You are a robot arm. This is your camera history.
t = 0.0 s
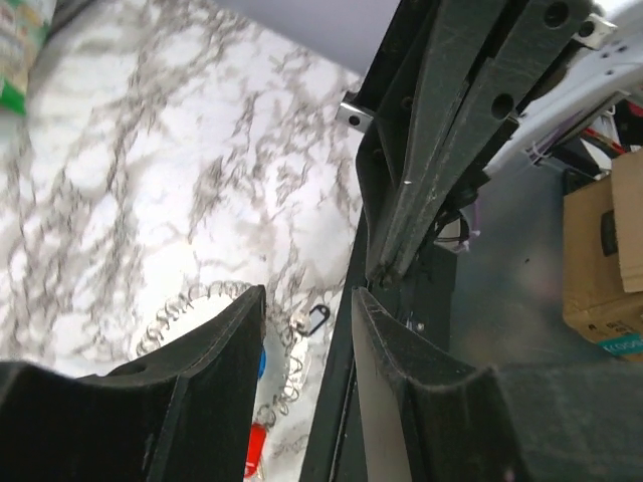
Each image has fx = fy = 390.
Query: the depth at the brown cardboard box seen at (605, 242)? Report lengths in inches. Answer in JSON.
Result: {"answer_in": 23.6}
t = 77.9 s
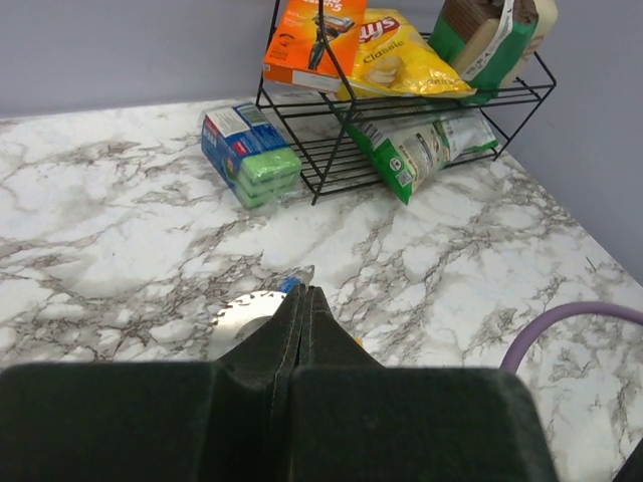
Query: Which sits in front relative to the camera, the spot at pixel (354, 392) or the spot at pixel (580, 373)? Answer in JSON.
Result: {"answer": "spot at pixel (354, 392)"}
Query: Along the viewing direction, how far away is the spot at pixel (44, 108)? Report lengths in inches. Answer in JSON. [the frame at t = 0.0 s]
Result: {"answer_in": 18.3}
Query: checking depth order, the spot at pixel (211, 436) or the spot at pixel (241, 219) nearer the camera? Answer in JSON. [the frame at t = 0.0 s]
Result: {"answer": "spot at pixel (211, 436)"}
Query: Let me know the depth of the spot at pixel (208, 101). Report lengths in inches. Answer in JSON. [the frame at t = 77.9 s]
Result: {"answer_in": 24.1}
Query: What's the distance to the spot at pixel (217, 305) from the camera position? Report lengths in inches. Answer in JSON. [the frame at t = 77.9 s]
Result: {"answer_in": 16.5}
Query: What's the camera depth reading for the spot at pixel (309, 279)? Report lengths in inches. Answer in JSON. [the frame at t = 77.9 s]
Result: {"answer_in": 18.6}
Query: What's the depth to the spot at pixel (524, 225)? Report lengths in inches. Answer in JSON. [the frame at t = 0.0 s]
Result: {"answer_in": 27.0}
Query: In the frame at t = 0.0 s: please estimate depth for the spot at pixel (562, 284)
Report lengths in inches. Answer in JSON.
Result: {"answer_in": 25.6}
